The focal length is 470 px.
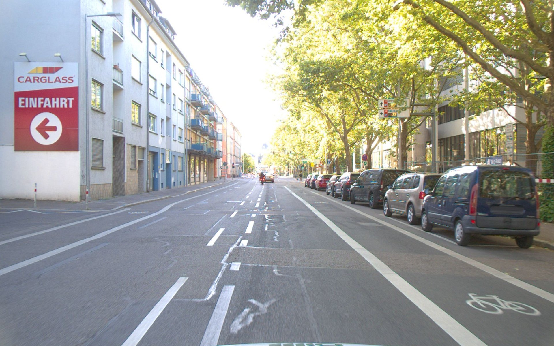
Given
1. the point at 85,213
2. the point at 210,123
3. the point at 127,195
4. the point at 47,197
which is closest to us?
the point at 85,213

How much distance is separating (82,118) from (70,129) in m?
0.73

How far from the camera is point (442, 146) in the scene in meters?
57.9

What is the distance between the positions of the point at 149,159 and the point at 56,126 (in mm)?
12396

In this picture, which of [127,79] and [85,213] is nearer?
[85,213]

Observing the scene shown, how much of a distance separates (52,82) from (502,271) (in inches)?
837

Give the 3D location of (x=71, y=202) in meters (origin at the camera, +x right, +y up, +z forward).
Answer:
(-9.82, -1.43, 21.84)

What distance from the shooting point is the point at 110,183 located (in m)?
26.3

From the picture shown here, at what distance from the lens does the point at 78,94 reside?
2212cm

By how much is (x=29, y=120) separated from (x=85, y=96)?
2.75 meters

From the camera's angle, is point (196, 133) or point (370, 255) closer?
point (370, 255)

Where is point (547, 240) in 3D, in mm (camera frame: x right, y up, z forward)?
(6198, -1552, 10842)

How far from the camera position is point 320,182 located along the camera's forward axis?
4161 cm

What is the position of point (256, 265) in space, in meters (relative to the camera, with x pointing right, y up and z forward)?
(-0.41, -1.49, 7.64)

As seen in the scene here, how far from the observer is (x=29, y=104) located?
869 inches

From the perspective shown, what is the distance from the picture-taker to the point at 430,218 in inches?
510

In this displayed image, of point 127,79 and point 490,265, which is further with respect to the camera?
point 127,79

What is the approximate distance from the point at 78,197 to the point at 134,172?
8.81m

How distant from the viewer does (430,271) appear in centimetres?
731

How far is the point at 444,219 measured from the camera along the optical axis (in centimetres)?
1181

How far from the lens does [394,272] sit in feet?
23.5

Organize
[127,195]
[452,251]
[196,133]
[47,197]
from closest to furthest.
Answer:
[452,251] → [47,197] → [127,195] → [196,133]

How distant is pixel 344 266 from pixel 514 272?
2.69m
